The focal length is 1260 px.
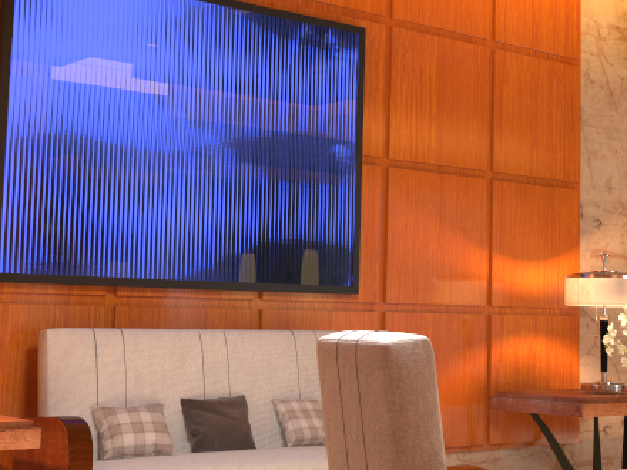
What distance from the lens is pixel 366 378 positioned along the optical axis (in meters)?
2.94

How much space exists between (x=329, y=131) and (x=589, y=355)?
246 cm

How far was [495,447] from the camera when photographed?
7.42 meters

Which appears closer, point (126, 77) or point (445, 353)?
point (126, 77)

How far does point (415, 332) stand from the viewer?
707 cm

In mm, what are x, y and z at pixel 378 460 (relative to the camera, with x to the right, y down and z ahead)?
(150, 515, 2920)

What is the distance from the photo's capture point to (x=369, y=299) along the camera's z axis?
689 cm

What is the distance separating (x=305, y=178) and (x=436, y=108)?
1060 mm

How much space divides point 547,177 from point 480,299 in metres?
0.95

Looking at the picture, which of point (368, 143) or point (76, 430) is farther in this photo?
point (368, 143)

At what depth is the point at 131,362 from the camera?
5.75 meters

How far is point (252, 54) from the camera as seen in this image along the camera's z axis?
21.2 feet

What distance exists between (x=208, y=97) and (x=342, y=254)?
1.12 metres

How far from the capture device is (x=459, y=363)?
725 centimetres

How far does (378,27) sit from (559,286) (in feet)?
6.67

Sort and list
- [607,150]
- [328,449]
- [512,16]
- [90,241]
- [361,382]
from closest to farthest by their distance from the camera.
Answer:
[361,382] → [328,449] → [90,241] → [512,16] → [607,150]

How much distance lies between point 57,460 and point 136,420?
1.59 ft

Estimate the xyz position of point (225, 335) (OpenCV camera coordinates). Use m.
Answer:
(-0.41, 0.47, 6.07)

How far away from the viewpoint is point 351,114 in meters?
6.80

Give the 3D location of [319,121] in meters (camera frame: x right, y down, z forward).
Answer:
(0.03, -0.60, 6.68)

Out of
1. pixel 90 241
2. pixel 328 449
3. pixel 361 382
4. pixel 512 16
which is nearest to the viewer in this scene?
pixel 361 382

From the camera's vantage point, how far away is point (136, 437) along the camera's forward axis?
18.1ft

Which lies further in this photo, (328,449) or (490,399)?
(490,399)
